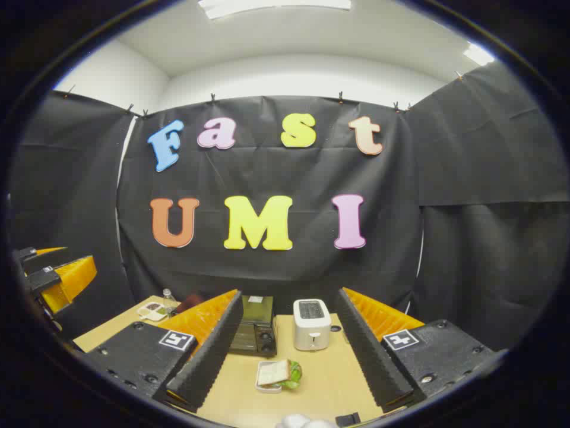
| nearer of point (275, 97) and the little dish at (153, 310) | The little dish at (153, 310). |
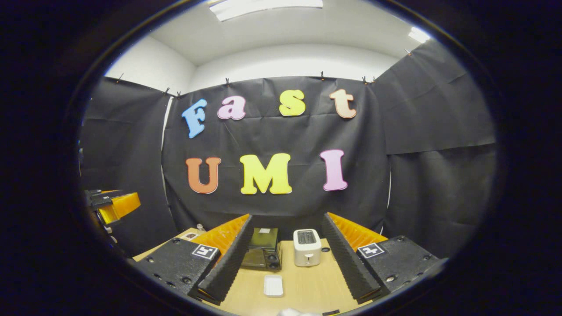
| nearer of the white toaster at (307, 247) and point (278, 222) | The white toaster at (307, 247). |
